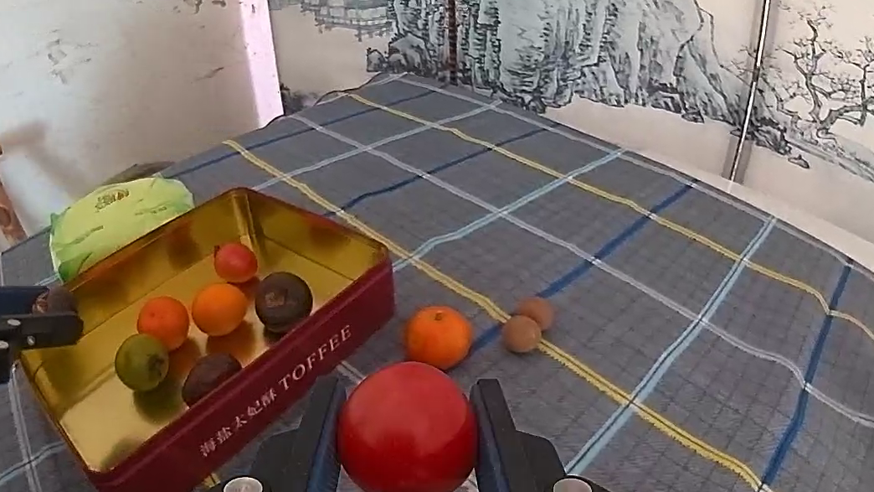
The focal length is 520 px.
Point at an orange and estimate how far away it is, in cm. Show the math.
Position in the image: (436, 338)
Edges: (406, 326), (470, 345)
Apparent size = √((470 - 406)² + (345 - 326)²) = 67 px
True size ≈ 4.1 cm
Depth = focal length · true size / apparent size = 520 · 4.1 / 67 = 31.8 cm
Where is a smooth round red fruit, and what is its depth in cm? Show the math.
Position in the image: (408, 424)
Edges: (337, 428), (476, 431)
Apparent size = √((476 - 337)² + (431 - 428)²) = 139 px
True size ≈ 3.0 cm
Depth = focal length · true size / apparent size = 520 · 3.0 / 139 = 11.2 cm
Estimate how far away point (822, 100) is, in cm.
49.0
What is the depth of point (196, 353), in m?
0.335
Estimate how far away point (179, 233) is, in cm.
39.5
